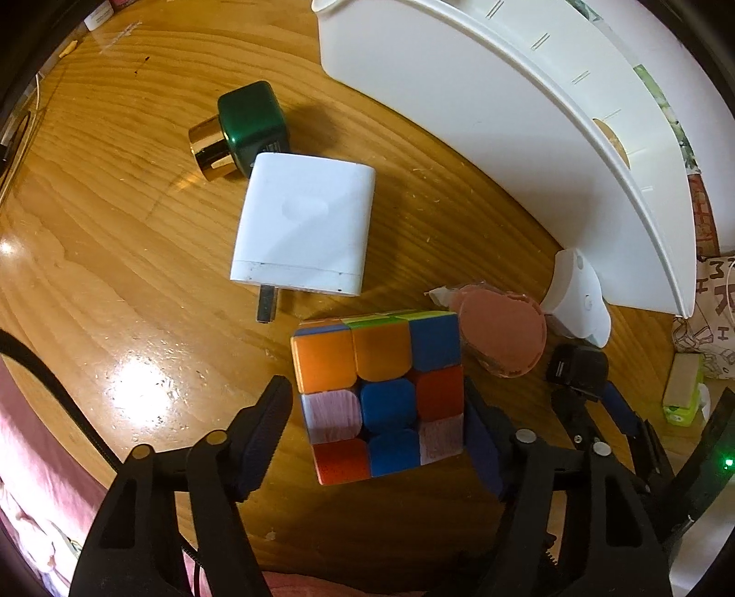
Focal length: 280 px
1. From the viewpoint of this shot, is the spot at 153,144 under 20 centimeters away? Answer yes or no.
Yes.
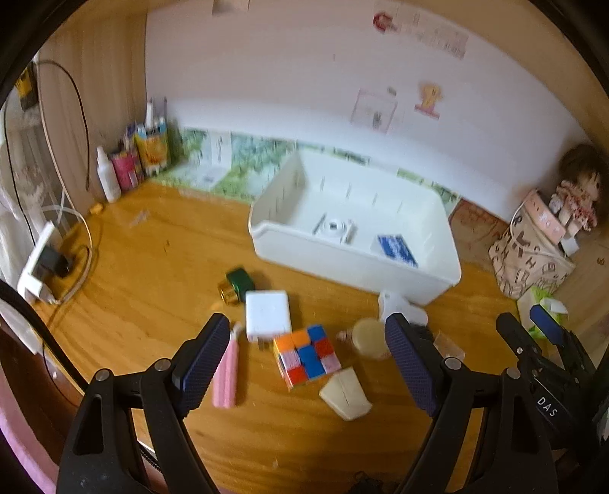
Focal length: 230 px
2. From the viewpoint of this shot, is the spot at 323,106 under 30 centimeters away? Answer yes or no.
No.
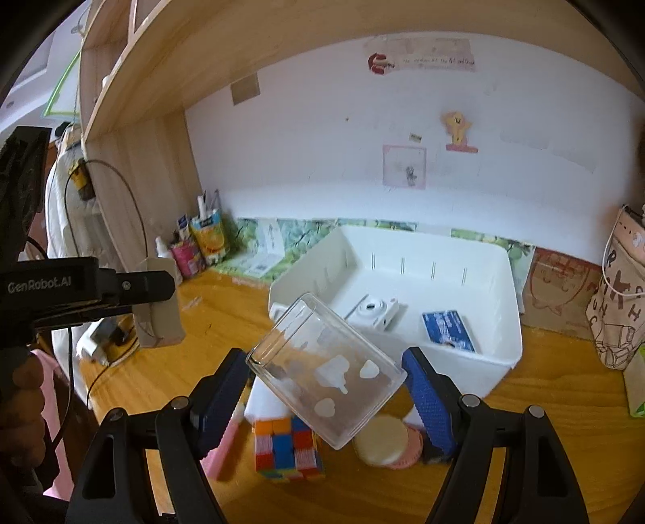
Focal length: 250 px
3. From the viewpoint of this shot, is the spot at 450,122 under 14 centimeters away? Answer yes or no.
No.
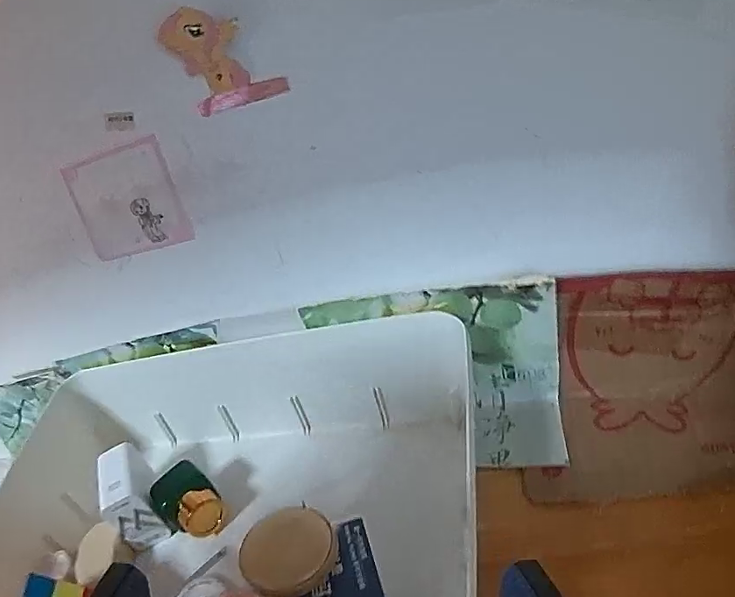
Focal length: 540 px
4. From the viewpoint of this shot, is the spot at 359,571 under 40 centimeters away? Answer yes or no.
Yes.
